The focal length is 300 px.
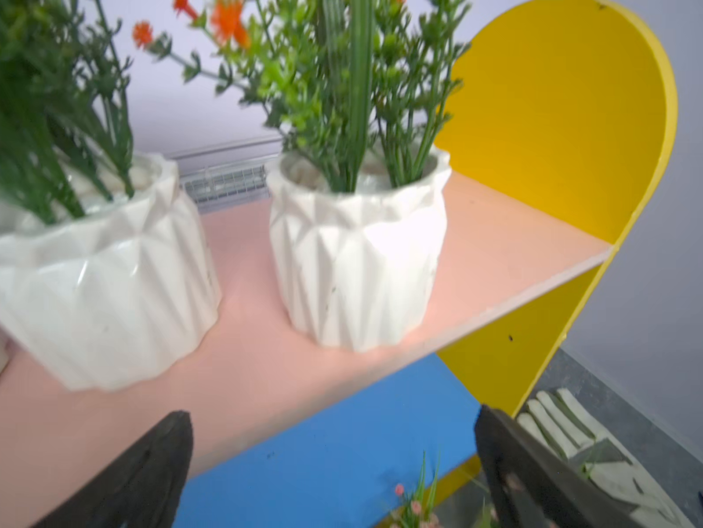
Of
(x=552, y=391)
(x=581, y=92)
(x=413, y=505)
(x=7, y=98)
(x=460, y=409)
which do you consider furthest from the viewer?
(x=552, y=391)

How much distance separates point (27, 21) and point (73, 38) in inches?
0.46

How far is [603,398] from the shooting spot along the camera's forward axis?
57.8 cm

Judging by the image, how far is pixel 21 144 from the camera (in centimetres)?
9.4

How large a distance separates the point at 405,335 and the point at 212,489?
32.4 centimetres

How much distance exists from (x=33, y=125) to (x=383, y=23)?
5.09 inches

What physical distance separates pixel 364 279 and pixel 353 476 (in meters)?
0.306

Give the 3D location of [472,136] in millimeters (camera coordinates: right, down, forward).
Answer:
(117, -118, 301)

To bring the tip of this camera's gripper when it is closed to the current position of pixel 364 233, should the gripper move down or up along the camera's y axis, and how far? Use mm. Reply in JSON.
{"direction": "up", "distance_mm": 61}

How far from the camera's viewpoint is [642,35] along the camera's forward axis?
0.604 feet

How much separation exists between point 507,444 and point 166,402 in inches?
5.39

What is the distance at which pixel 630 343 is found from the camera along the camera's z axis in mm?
552

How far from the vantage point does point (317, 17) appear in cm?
10.3

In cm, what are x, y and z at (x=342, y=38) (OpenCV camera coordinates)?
(-0.3, -7.2, 10.0)

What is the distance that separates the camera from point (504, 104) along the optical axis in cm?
26.4

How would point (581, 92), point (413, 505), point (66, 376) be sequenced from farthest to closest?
point (413, 505) > point (581, 92) > point (66, 376)

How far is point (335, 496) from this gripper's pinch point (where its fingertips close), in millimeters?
301

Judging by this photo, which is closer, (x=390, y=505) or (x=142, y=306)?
(x=142, y=306)

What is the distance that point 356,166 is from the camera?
124mm

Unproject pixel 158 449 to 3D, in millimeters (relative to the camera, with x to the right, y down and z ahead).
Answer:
(-52, 46, 76)

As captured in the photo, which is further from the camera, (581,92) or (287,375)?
(581,92)

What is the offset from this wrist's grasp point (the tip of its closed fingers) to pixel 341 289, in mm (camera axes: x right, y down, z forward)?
(3, -39, 38)

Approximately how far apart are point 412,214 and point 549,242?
0.159 m

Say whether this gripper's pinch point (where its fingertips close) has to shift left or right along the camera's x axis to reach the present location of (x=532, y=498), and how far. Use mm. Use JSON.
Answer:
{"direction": "right", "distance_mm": 51}

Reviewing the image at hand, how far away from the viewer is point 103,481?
6.2cm

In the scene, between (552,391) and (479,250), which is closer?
(479,250)

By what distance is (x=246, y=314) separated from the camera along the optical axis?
0.172 meters
